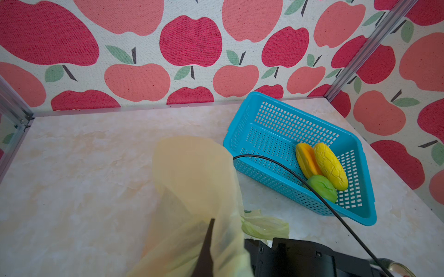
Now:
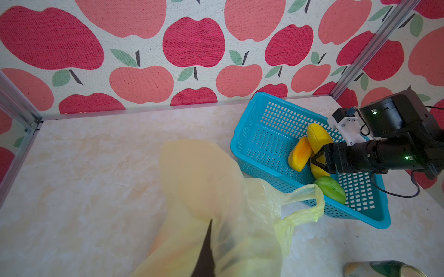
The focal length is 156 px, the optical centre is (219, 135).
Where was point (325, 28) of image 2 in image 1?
[320, 31]
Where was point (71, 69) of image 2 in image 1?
[64, 65]
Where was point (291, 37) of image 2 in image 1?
[288, 39]
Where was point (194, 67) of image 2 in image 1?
[191, 66]
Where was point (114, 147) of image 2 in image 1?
[108, 145]
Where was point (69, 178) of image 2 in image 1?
[61, 176]
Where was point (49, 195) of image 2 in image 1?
[40, 193]
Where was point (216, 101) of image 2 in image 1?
[212, 100]
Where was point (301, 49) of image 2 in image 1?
[297, 51]
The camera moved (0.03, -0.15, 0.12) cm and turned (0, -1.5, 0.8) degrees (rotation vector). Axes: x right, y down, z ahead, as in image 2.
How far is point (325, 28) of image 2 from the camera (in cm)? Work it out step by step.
In image 1: (320, 31)
Lens distortion: small, but non-square pixels can throw off triangulation
Depth ≈ 53.6 cm
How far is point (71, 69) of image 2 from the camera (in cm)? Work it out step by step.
In image 1: (64, 65)
Lens distortion: small
Corrected for the turn = (64, 65) rotated by (0, 1.5, -0.8) degrees = (71, 69)
Disparity in x = 71 - 71 = 0 px, too small to triangulate
Depth ≈ 41.9 cm
